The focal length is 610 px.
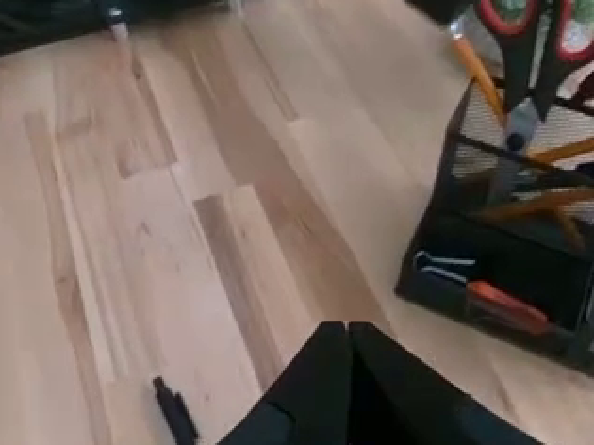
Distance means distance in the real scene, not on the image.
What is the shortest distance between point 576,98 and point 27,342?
35.0 centimetres

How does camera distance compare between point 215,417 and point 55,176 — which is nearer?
point 215,417

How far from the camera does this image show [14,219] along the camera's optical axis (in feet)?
1.40

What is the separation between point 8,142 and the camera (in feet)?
1.54

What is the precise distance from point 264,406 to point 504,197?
0.30 metres

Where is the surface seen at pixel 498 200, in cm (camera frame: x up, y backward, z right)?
(1.2, -35.5, 11.7)

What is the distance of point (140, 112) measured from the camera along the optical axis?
486mm

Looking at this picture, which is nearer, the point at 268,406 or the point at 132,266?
the point at 268,406

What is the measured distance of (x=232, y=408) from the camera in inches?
13.55

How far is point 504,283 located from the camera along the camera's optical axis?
37.2 centimetres

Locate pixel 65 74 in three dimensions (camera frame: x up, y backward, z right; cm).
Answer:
(12.4, -51.5, -19.5)

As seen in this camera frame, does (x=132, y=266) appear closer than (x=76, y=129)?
Yes

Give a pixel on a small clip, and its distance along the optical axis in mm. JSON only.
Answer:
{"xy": [440, 266], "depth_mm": 387}

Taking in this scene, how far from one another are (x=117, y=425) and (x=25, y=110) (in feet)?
0.92

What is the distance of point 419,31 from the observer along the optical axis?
53.5cm

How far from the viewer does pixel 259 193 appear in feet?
1.43

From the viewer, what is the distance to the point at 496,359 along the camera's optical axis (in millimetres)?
357

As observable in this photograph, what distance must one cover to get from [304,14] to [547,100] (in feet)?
0.91
